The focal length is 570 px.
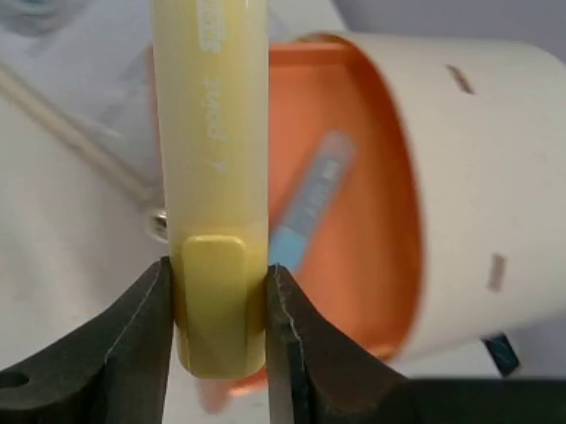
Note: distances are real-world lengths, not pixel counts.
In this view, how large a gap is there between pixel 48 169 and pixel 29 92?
6.5cm

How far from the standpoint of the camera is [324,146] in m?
0.358

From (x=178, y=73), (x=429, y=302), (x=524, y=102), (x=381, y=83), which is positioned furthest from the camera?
(x=381, y=83)

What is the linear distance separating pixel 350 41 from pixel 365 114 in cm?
5.8

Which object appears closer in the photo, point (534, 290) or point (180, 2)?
point (180, 2)

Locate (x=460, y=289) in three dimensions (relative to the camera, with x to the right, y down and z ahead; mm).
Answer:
(97, 43, 322)

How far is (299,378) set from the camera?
78 mm

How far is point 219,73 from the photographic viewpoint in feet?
0.385

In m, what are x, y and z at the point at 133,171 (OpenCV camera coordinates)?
(-0.129, -0.035, 0.484)

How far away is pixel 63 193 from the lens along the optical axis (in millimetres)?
460

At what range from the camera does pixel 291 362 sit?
8.5 cm

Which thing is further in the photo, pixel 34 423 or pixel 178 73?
pixel 178 73

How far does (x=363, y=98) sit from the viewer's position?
1.261ft

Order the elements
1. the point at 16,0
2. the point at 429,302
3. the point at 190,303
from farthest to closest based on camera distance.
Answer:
the point at 16,0 > the point at 429,302 > the point at 190,303

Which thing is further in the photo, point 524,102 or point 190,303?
point 524,102

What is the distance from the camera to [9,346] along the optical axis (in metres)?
0.426

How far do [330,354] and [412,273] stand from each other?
0.297 meters

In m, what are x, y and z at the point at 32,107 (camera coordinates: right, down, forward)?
(-0.204, -0.086, 0.452)

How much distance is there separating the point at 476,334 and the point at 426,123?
0.454ft

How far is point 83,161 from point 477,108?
31.1 centimetres

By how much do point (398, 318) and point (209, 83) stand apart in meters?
0.264

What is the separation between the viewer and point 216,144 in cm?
12.4

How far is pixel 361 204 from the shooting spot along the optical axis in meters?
0.372
